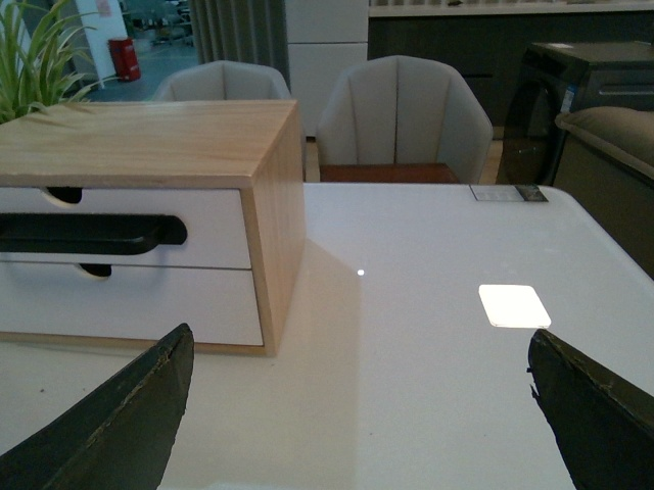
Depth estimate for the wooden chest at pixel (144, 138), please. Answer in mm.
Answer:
425mm, roughly.
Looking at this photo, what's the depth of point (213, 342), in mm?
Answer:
The camera is 439mm from point (213, 342).
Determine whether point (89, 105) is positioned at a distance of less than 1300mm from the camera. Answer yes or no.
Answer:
yes
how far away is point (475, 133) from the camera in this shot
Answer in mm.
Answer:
1078mm from the camera.
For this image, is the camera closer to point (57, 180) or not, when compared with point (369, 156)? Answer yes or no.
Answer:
yes
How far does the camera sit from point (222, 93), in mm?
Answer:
That's 1232mm.
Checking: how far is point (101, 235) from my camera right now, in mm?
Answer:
The depth is 339mm.
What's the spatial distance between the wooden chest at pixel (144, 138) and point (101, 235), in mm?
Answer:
135mm
